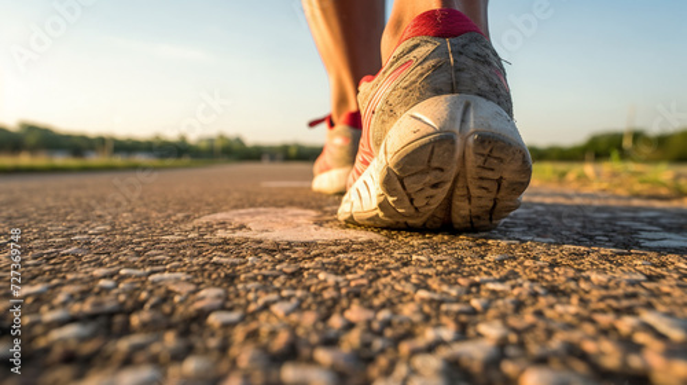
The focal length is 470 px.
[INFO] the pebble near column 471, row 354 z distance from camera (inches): 5.4
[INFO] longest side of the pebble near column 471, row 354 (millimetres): 17
